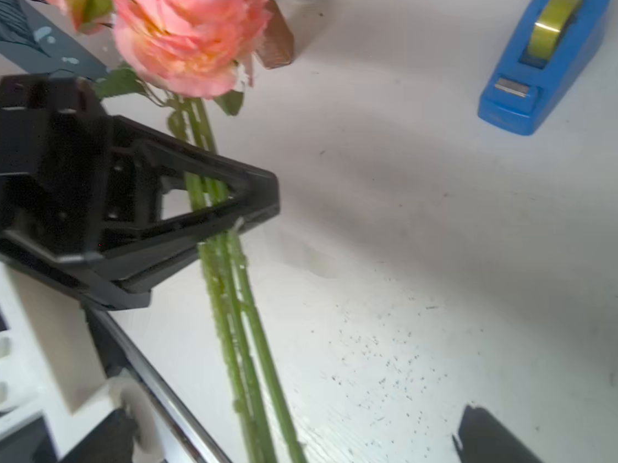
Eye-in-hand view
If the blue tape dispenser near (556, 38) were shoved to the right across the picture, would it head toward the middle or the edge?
the edge
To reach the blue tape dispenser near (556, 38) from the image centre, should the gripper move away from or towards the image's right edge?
towards
